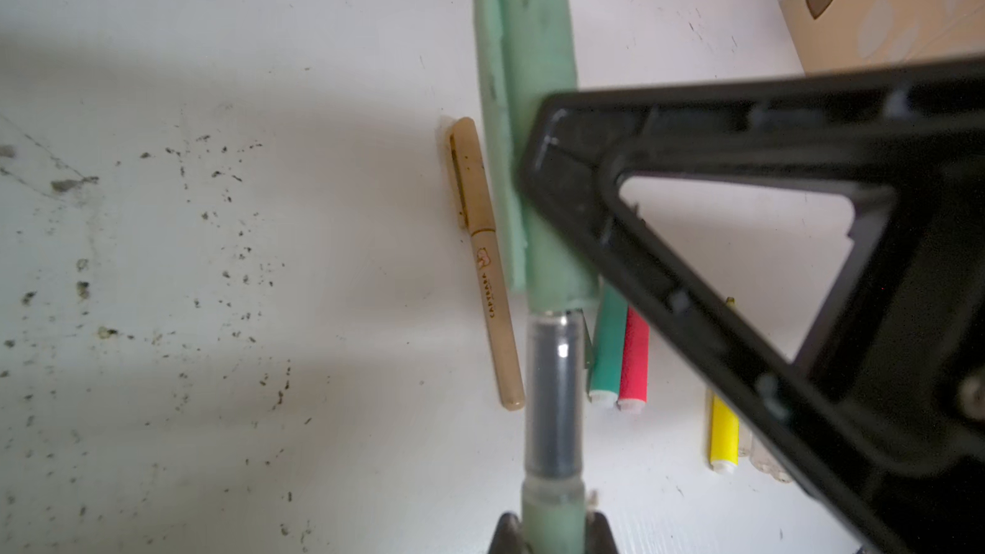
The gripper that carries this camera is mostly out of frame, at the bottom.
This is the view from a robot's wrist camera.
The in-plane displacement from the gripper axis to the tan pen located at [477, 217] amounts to 4 cm left and 3 cm up.
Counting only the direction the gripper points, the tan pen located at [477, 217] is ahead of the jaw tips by 13 cm.
